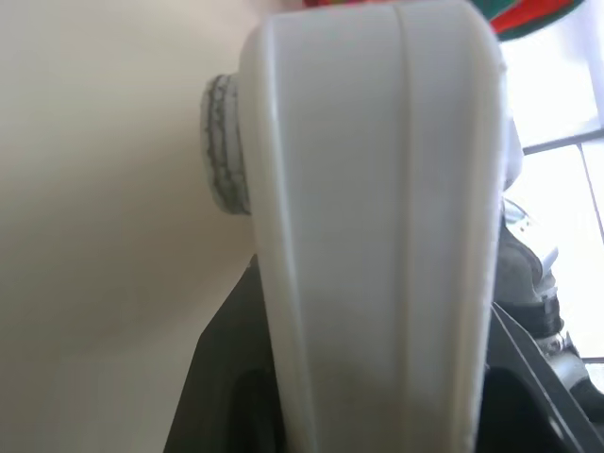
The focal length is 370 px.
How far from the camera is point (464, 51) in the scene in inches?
2.17

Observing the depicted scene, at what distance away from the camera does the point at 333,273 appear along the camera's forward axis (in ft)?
0.19

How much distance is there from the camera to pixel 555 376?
65mm

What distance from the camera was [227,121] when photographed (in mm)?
60

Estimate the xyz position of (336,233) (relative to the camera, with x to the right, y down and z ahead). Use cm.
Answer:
(0.5, 0.1, 5.7)

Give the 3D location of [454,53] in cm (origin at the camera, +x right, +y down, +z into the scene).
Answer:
(2.3, -2.6, 5.5)

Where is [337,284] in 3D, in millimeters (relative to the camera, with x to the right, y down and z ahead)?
(5, 9, 57)

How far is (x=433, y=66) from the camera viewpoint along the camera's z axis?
5.5 centimetres

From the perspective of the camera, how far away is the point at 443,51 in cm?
5.5

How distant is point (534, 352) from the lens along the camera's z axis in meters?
0.07

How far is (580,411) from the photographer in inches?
2.40

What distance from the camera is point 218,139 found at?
0.201 ft
